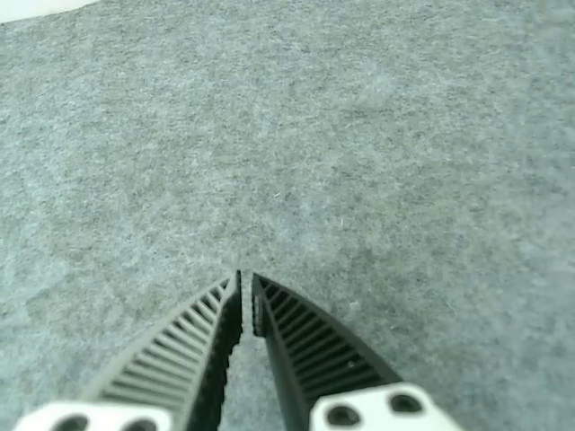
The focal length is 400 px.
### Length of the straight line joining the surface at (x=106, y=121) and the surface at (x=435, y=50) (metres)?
0.213m

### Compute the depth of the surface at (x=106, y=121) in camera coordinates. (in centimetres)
25.6cm

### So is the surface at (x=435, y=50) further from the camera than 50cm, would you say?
no

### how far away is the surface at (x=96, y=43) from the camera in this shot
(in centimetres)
30.8cm

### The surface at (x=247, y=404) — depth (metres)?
0.154m

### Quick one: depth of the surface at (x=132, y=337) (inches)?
6.8in

